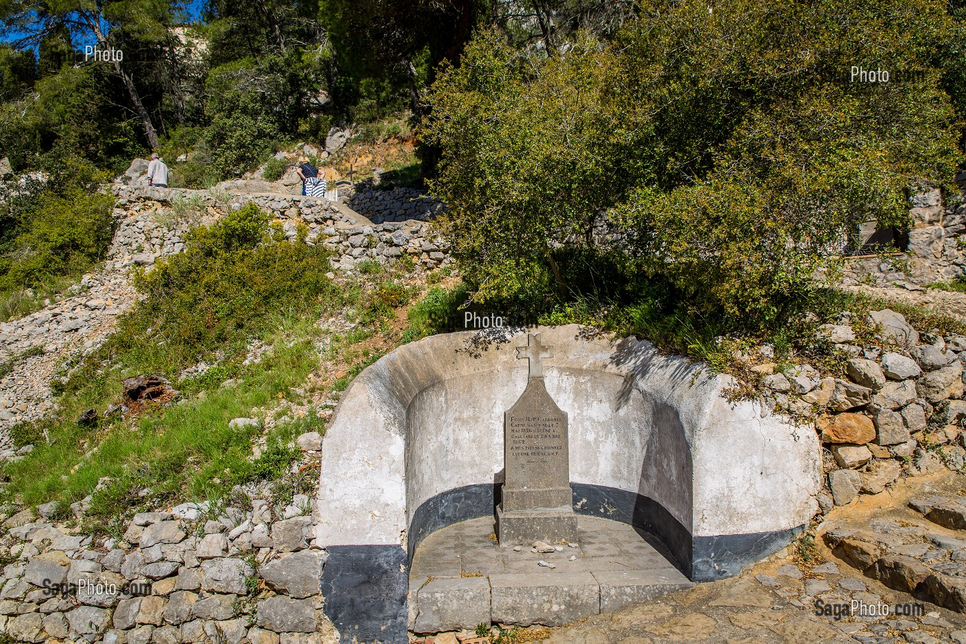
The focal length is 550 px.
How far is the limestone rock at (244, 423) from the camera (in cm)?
717.2
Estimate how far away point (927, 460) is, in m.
6.090
